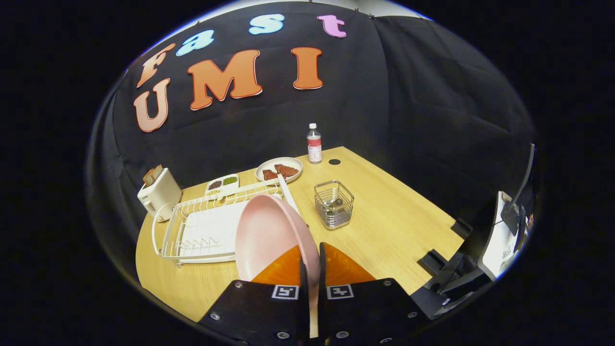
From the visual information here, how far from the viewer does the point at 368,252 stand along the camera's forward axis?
0.28 metres

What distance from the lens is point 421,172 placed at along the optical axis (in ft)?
2.47

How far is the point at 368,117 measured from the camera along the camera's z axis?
798 millimetres

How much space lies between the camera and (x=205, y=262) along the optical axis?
256 millimetres

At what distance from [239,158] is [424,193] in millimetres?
1066

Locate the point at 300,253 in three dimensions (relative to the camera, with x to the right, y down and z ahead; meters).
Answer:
(-0.009, 0.071, 0.117)

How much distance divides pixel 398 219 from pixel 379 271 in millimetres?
178

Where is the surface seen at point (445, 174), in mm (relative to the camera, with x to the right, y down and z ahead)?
(700, -31, 593)

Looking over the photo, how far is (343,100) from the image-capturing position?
2.393 ft

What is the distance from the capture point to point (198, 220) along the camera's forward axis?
403 mm

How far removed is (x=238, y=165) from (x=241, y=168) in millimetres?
26

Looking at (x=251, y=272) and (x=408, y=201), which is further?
(x=408, y=201)

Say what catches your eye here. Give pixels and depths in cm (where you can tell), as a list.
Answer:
- dish rack (192, 230): 35.8 cm
- tabletop (394, 216): 36.8 cm
- wire basket (334, 204)

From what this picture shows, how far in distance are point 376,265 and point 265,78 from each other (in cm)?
84.6

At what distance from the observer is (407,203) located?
1.333 ft

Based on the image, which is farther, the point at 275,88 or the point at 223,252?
the point at 275,88

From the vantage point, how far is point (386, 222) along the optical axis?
354 millimetres

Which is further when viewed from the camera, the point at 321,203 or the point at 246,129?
the point at 246,129
